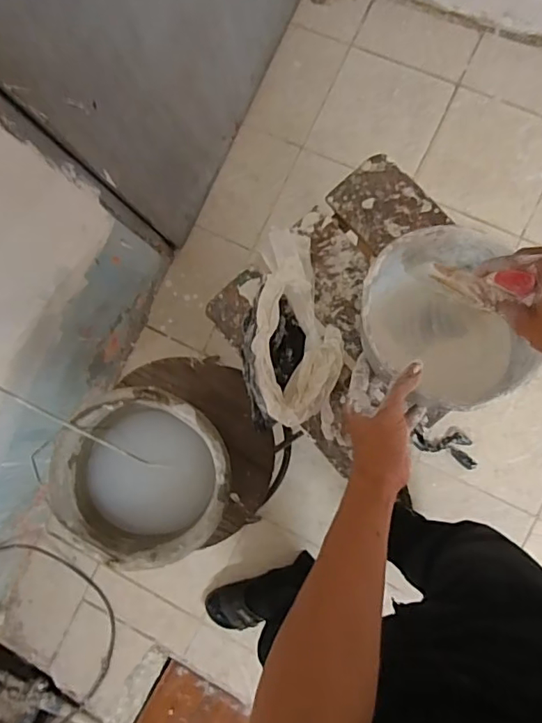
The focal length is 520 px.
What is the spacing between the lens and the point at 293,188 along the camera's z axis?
1.28m

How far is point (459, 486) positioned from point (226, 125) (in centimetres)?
99.4

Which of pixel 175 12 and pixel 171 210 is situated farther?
pixel 171 210

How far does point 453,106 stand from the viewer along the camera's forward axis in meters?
1.23

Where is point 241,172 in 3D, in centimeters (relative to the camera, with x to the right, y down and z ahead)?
(-7.4, -47.5, 130.1)

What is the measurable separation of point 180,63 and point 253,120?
37.7 cm

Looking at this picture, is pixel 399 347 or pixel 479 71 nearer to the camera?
pixel 399 347

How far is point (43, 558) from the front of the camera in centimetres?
124.4

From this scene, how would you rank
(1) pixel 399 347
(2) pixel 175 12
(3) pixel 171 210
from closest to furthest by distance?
(1) pixel 399 347 < (2) pixel 175 12 < (3) pixel 171 210

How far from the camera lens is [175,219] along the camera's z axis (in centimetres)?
120.1

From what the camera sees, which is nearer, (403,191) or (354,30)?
(403,191)

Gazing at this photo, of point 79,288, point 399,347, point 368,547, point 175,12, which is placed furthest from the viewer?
point 79,288

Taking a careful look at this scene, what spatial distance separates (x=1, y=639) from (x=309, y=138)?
4.657 feet

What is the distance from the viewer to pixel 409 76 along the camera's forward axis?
4.055 feet

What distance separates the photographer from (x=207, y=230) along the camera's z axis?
4.272 ft

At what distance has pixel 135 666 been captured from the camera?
1.22m

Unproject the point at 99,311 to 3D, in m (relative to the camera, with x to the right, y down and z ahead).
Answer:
(-0.365, -0.106, 1.102)

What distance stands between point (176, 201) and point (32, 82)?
0.51 metres

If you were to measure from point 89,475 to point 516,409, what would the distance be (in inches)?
36.04

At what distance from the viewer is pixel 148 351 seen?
4.190 feet

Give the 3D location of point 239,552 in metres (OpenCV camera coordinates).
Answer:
(-0.075, 0.452, 1.228)

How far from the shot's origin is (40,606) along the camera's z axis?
1.24 m

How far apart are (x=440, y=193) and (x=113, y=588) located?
1222 millimetres
